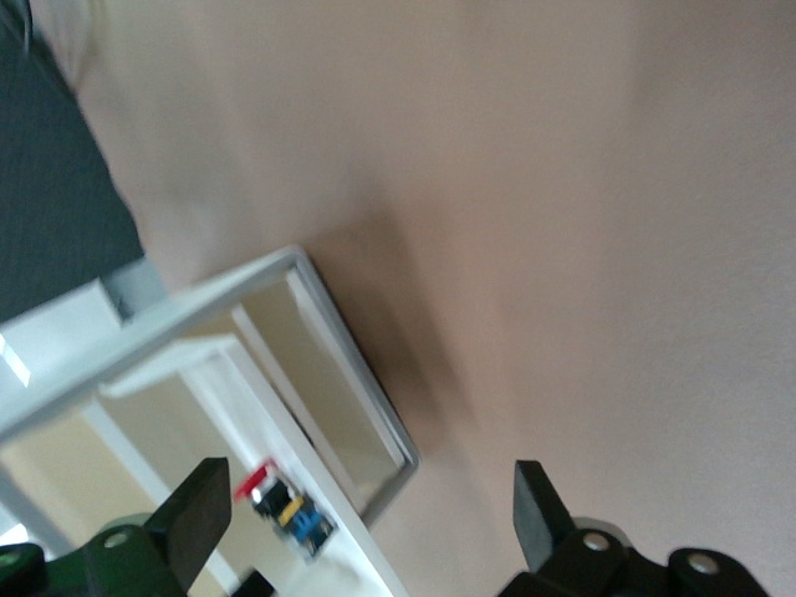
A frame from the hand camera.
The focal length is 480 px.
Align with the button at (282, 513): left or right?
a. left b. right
a. left
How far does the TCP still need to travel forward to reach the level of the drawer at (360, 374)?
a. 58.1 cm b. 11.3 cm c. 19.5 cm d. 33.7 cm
d. 33.7 cm
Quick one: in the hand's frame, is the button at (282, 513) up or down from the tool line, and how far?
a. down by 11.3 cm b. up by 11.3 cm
a. down by 11.3 cm
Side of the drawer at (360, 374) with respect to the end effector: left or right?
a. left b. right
a. left
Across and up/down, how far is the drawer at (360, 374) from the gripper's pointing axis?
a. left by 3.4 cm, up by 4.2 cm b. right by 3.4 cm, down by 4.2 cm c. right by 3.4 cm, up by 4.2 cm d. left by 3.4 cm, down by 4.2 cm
d. left by 3.4 cm, down by 4.2 cm
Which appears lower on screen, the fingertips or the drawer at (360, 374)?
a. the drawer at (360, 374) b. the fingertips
b. the fingertips
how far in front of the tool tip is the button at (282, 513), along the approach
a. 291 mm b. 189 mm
b. 189 mm
